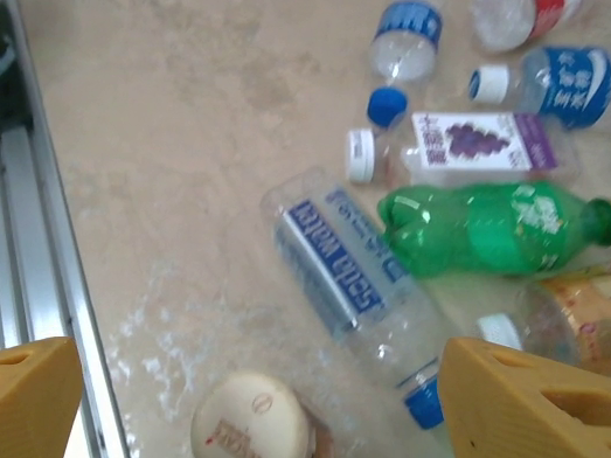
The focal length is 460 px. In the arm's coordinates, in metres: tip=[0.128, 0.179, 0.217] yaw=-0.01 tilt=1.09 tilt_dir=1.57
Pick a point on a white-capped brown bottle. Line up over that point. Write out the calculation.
White-capped brown bottle: pixel (250, 437)
Where the gripper would land: (263, 399)
Error right in the picture ≈ -0.003 m
Error up in the picture ≈ -0.010 m
Picture right, in the arm's axes = (cos(yaw), sin(yaw)) = (cos(-0.01), sin(-0.01)) = (1.000, -0.010)
Picture up, in the arm's axes = (-sin(yaw), cos(yaw)) = (0.010, 1.000)
Move = error right · picture right + error up · picture up = -0.003 · (1.000, -0.010) + (-0.010) · (0.010, 1.000) = (-0.003, -0.010) m
Target = tip + move = (0.128, 0.179) + (-0.003, -0.010) = (0.125, 0.169) m
Distance to move = √((-0.003)² + (-0.010)²) = 0.010 m
Lined up before moving (within 0.02 m)? 0.010 < 0.02, so yes
